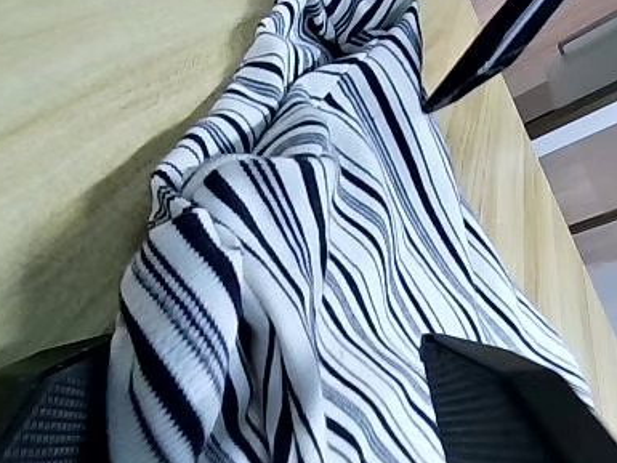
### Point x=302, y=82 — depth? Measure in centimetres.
I'd estimate 18.2 cm.

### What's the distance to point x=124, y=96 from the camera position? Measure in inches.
About 5.1 in from the camera.

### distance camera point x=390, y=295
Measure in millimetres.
About 176 mm.

